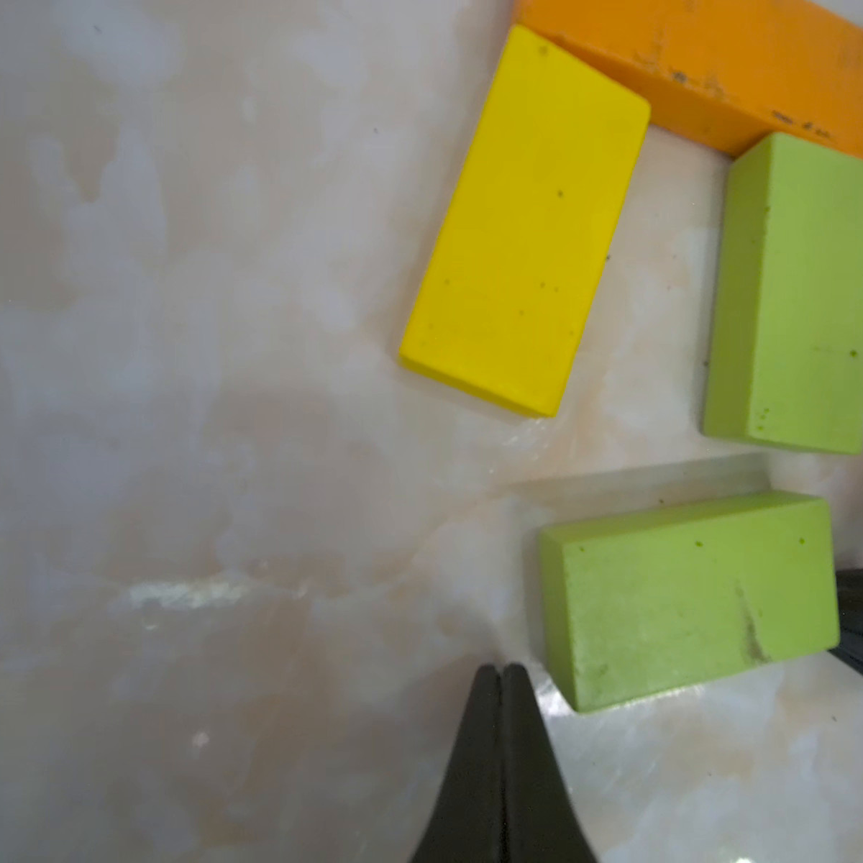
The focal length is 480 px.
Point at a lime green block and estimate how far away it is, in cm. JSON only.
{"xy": [687, 598], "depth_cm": 9.3}
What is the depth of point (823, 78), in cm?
10.3
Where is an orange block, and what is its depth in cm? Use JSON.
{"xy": [754, 67], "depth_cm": 9.8}
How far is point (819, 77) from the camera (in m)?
0.102
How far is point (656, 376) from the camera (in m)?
0.108
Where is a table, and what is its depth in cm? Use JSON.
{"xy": [118, 373], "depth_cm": 8.3}
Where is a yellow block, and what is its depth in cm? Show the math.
Location: (528, 226)
Edge pixels: (473, 394), (587, 66)
Span in pixels = √((587 − 473)² + (394 − 66)²) = 347 px
True span ≈ 6.1 cm
Distance from the camera = focal length × true span ÷ span in pixels = 480 × 6.1 ÷ 347 = 8.4 cm
